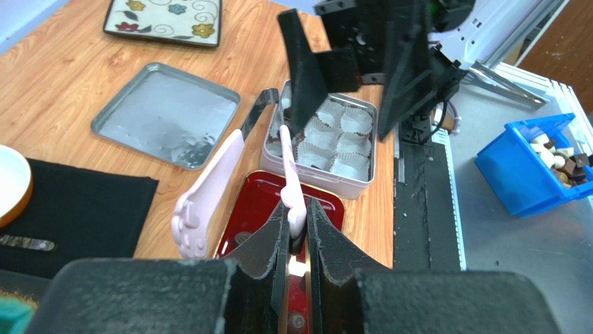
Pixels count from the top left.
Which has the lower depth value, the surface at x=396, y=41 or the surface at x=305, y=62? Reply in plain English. the surface at x=396, y=41
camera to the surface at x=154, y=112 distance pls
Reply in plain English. 50.8 cm or so.
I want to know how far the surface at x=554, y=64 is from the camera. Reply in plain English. That's 201.6 cm.
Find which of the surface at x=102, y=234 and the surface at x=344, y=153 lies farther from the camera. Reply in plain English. The surface at x=344, y=153 is deeper.
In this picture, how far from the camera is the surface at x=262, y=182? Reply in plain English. Roughly 48.4 cm from the viewpoint.
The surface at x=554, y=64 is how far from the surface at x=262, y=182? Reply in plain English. Looks like 246.1 cm.
